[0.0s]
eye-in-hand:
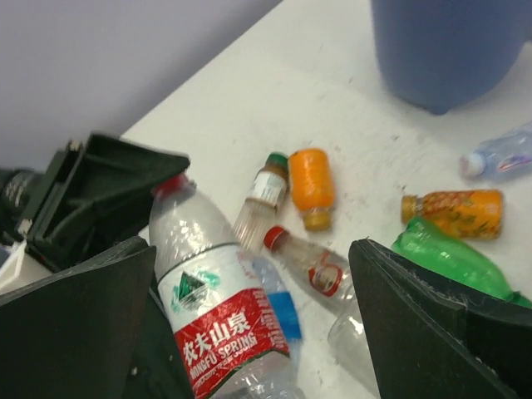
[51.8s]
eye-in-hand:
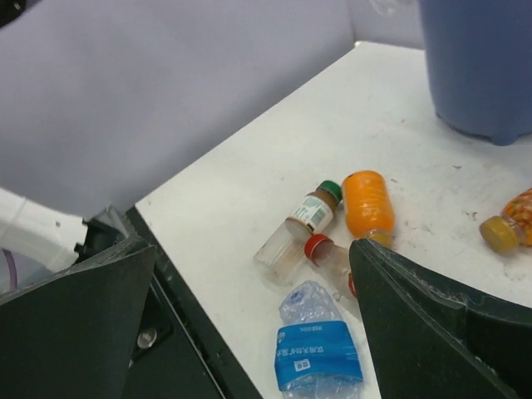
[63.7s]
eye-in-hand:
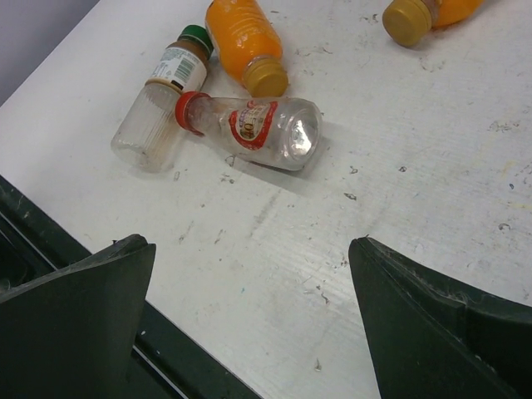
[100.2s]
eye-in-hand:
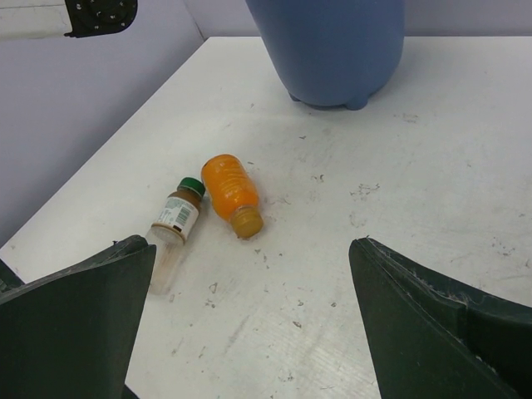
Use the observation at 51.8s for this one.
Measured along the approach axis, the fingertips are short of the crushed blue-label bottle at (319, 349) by 1.7 inches.
